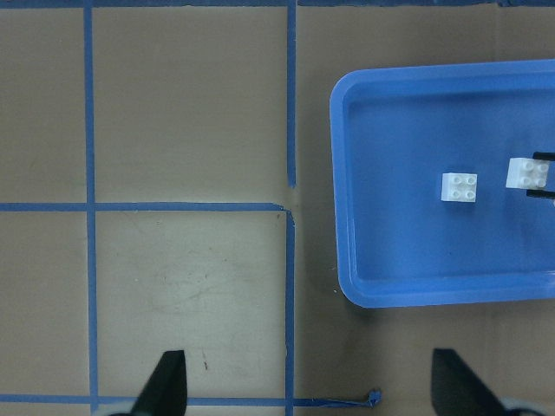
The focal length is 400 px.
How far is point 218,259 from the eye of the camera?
48.7 cm

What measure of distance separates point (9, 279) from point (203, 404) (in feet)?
0.93

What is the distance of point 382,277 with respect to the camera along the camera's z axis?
0.48 m

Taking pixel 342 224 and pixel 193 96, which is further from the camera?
pixel 193 96

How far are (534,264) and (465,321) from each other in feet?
0.35

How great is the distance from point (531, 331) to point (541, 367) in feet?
0.15

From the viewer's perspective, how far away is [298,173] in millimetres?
480

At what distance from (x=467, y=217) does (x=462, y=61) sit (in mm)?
183

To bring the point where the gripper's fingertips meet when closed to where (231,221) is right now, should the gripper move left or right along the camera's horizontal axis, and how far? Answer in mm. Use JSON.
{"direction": "left", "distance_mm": 70}

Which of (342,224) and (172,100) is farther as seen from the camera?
(172,100)

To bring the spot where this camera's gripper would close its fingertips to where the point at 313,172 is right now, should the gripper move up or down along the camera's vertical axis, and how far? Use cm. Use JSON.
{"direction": "up", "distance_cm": 10.1}

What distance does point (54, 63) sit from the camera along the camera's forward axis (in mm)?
479

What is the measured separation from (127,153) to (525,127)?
18.57 inches

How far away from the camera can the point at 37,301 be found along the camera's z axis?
0.49 meters

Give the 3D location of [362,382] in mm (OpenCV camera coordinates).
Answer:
(101, 211, 490)

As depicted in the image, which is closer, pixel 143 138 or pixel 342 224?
pixel 342 224

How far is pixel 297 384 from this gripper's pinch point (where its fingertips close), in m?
0.37

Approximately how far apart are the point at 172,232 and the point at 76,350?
0.19m

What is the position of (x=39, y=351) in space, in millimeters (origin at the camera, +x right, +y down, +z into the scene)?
(-297, 176, 496)

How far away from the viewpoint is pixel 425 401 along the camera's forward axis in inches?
19.30

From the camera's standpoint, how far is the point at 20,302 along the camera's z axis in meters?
0.49

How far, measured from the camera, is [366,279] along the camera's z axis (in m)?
0.48

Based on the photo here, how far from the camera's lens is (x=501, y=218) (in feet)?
1.56

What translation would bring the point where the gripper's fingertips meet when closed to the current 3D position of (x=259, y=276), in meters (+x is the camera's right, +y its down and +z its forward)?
(-0.037, 0.023, 0.326)

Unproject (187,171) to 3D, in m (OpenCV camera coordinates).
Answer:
(-0.110, -0.046, 0.482)
